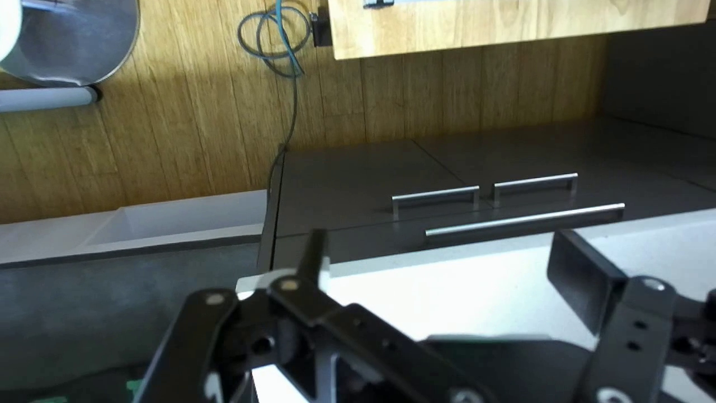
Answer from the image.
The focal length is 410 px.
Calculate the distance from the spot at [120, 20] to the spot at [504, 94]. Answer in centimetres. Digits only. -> 121.7
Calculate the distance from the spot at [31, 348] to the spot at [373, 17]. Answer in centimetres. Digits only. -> 104.1
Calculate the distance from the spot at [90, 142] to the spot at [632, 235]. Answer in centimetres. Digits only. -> 144.7
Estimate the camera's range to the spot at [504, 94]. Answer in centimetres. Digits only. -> 140.5
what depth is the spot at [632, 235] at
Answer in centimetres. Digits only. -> 59.0
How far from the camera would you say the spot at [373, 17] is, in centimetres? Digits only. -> 58.5
